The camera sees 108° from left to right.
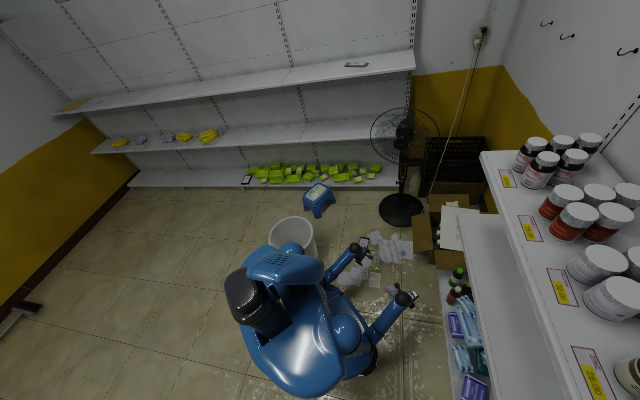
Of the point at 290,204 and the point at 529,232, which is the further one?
the point at 290,204

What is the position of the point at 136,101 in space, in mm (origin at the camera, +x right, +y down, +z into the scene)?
(-1674, -899, 2142)

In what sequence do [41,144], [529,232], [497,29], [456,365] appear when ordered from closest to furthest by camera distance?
1. [529,232]
2. [456,365]
3. [497,29]
4. [41,144]

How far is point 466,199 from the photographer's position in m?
1.814

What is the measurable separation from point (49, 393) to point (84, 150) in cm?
248.3

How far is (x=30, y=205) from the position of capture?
2438mm

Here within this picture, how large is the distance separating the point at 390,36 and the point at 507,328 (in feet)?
5.866

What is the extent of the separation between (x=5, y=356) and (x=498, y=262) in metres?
3.783

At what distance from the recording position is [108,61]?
2190 mm

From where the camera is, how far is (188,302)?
2.005m

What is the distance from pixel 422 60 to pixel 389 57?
0.330 metres

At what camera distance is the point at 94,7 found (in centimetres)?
185.4

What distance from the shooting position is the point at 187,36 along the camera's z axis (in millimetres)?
1883

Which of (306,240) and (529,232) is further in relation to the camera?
(306,240)

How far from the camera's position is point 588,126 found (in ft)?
3.120

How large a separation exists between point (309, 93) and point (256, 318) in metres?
1.849

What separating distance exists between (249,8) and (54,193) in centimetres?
293.0

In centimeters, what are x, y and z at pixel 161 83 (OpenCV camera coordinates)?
(-152.4, -112.0, 225.8)

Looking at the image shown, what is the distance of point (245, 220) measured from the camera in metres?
2.505

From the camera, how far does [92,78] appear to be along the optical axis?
93.28 inches

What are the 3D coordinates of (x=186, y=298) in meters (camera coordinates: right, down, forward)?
(-1.157, 0.854, 2.034)

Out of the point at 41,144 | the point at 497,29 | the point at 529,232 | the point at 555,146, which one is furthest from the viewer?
the point at 41,144

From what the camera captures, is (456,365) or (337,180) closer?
(456,365)
